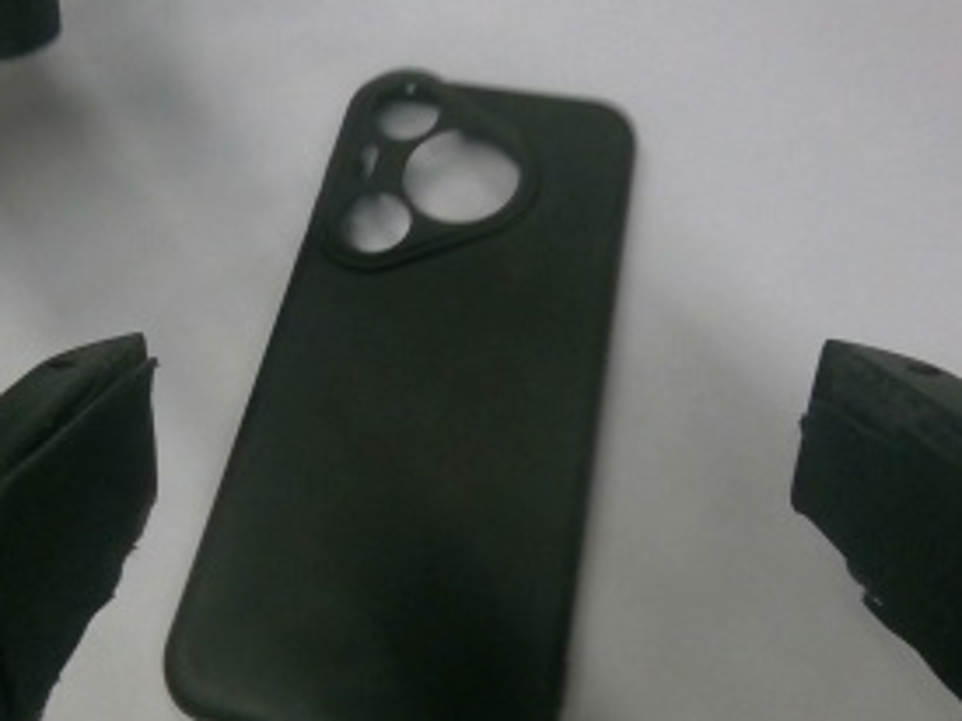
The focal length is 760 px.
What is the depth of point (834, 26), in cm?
21.7
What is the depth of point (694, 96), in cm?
21.0
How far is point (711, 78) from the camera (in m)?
0.213
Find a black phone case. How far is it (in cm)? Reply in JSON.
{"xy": [369, 642], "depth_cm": 14.6}
